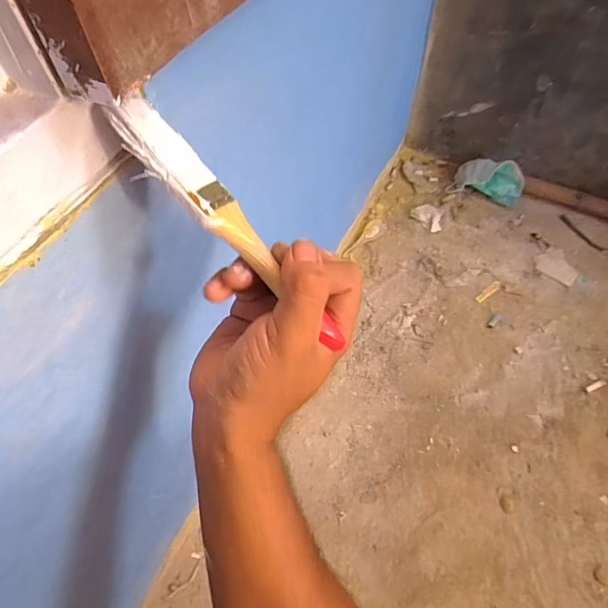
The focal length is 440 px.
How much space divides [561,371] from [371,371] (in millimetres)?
303

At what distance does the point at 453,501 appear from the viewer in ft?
1.983

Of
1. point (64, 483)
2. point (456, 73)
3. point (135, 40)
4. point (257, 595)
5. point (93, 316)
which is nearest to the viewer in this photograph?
point (135, 40)

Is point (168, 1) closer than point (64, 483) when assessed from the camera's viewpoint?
Yes

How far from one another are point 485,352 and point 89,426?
610 millimetres

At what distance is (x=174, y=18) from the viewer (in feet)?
0.681

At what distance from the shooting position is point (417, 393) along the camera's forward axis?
2.260 ft

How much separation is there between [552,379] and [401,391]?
0.242 m

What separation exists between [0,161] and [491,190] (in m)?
0.896

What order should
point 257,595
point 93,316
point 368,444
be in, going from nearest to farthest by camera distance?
1. point 257,595
2. point 93,316
3. point 368,444

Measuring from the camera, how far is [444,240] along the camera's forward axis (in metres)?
0.860

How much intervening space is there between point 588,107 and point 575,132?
0.051 m

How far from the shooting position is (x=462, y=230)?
2.866 feet

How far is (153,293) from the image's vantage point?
325mm

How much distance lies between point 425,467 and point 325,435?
14.8 cm

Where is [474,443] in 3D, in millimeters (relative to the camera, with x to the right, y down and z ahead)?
(250, 205, 650)

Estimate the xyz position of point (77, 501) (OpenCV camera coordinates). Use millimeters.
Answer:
(-171, 149, 336)

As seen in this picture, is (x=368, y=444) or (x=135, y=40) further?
(x=368, y=444)

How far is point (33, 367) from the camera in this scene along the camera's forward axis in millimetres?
252

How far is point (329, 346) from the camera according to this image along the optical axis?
26.1 centimetres

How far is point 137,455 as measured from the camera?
0.394 metres

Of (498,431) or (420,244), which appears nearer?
(498,431)

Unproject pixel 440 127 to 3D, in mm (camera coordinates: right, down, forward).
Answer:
(283, -365, 920)
